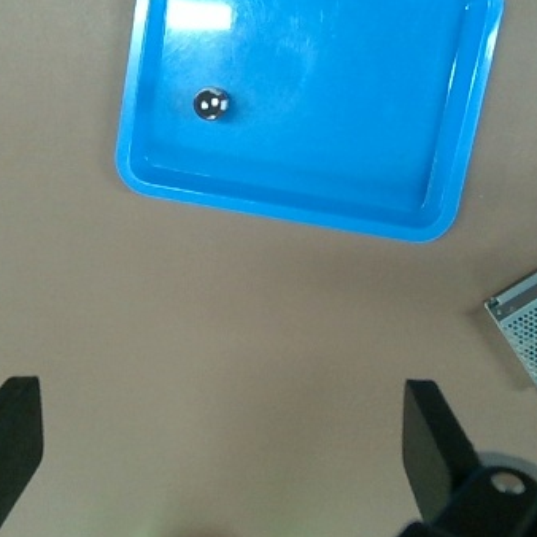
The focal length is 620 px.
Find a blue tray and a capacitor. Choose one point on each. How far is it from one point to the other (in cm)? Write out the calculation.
Blue tray: at (383, 215), depth ~ 61.0 cm
Capacitor: at (212, 105), depth ~ 56.0 cm
Offset in the image plane ~ 19.5 cm
Depth offset = 61.0 - 56.0 = 5.0 cm
Total distance = sqrt(offset in the image plane**2 + depth offset**2) = sqrt(19.5**2 + 5.0**2) = 20.1 cm
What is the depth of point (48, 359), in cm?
65.5
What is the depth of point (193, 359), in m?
0.653
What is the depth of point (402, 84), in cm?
60.1
